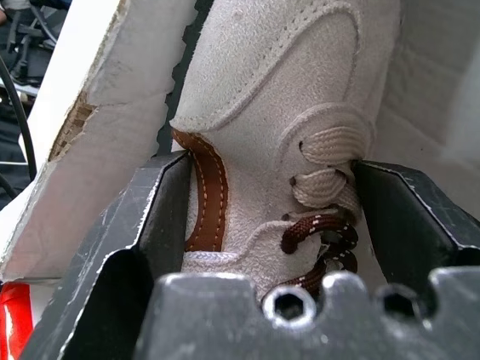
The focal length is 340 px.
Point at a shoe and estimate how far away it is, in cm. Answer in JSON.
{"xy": [278, 106], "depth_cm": 8.6}
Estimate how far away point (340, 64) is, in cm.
8.6
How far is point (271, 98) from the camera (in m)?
0.086
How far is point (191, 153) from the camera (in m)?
0.097
